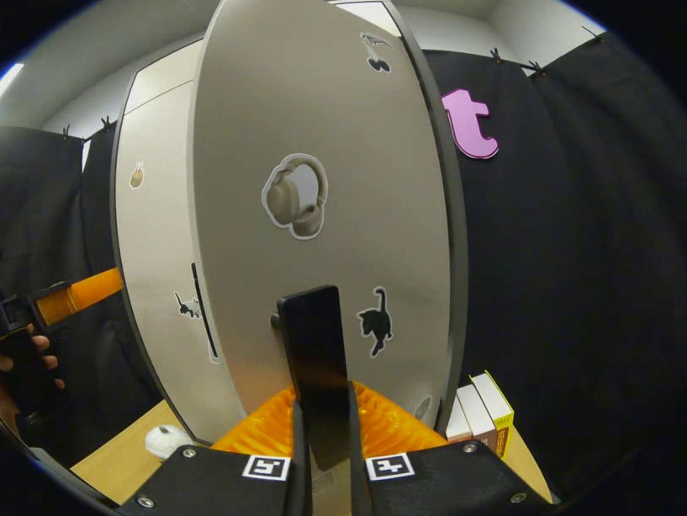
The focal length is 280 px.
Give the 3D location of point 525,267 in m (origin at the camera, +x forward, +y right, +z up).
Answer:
(0.652, 0.531, -0.028)

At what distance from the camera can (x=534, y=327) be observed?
2.179ft

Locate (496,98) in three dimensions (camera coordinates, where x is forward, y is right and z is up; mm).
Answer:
(612, 500, 573)

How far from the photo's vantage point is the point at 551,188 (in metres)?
0.618

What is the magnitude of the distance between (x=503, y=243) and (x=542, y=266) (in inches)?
6.70

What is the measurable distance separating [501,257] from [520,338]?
0.305m

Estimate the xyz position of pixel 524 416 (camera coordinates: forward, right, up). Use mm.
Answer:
(693, 723, -688)

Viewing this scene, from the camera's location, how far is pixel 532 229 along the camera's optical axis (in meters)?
0.640

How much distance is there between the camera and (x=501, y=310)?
0.671 metres

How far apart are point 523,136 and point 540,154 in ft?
0.265

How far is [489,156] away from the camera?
0.635 meters

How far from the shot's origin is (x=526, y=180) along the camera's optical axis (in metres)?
0.629

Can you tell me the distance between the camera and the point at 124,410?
0.562m

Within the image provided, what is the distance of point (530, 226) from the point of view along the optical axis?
25.20 inches

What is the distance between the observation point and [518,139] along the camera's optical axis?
2.029 ft

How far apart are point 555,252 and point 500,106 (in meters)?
0.536
